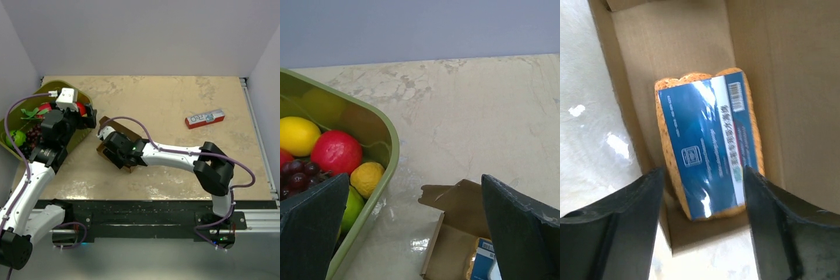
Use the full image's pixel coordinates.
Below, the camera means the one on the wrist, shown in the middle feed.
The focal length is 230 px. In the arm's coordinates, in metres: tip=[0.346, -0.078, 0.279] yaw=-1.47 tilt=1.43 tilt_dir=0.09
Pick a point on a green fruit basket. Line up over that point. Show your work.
Green fruit basket: pixel (385, 134)
Going straight down, the gripper lands at: (409, 246)
Error right in the picture ≈ -0.037 m
Error up in the picture ≈ 0.114 m
Picture right, in the arm's axes = (cos(yaw), sin(yaw)) = (cos(-1.47), sin(-1.47)) = (0.101, -0.995)
Picture up, in the arm's axes = (-sin(yaw), cos(yaw)) = (0.995, 0.101)
Move = error right × picture right + error up × picture up = -0.037 × (0.101, -0.995) + 0.114 × (0.995, 0.101) = (0.110, 0.048) m
Target = tip + move = (0.346, -0.078) + (0.110, 0.048) = (0.456, -0.030) m
Length of the move = √(0.110² + 0.048²) = 0.120 m
Lined up to begin with (within 0.02 m)? 0.120 ≥ 0.02, so no
